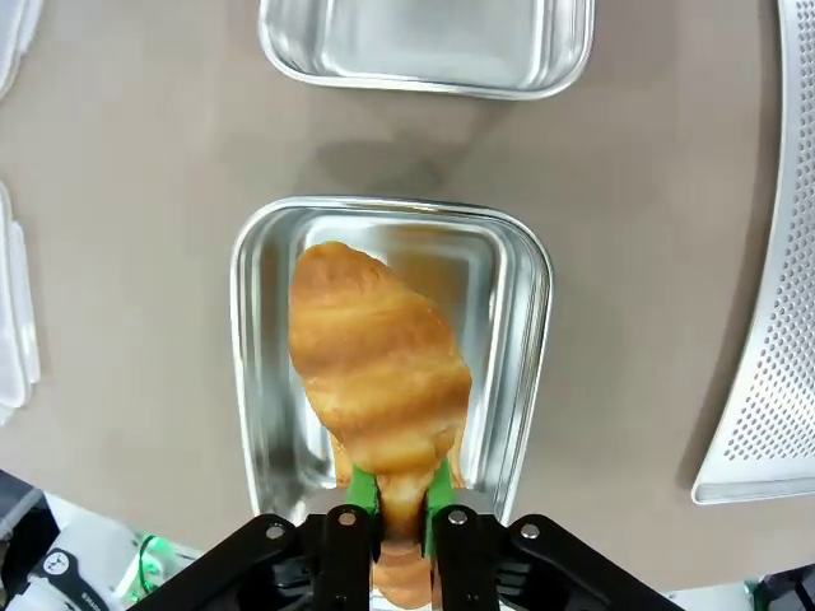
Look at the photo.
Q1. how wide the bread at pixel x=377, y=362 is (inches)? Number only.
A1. 1.6

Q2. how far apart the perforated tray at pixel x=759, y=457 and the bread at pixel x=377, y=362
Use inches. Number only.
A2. 11.8

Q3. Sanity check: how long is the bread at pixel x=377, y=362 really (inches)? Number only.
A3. 2.6

